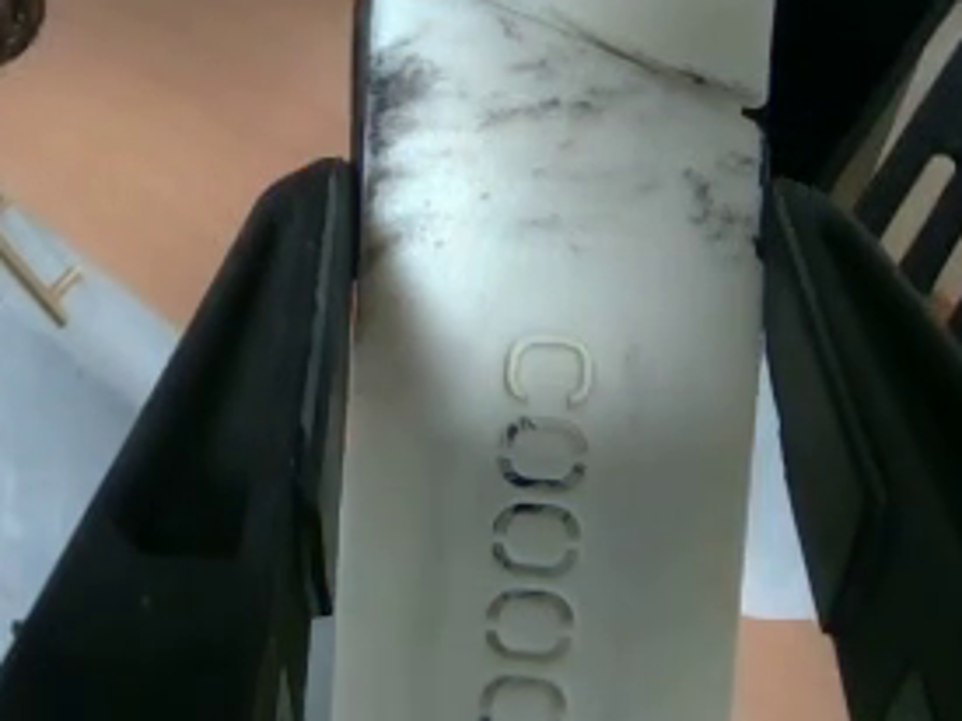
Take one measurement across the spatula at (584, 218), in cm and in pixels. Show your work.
Physical size ≈ 4.4 cm
Endpoints: (363, 195), (756, 236)
Size in the image = √((756 - 363)² + (236 - 195)²) = 395 px
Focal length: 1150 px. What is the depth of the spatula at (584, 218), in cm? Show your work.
Depth = focal length × physical size / size in the image = 1150 × 4.4 / 395 = 12.8 cm
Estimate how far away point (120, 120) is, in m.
0.549
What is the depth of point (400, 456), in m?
0.125
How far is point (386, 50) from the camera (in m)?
0.131
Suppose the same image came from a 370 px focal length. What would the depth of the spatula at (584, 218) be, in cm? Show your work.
Depth = focal length × physical size / size in the image = 370 × 4.4 / 395 = 4.1 cm
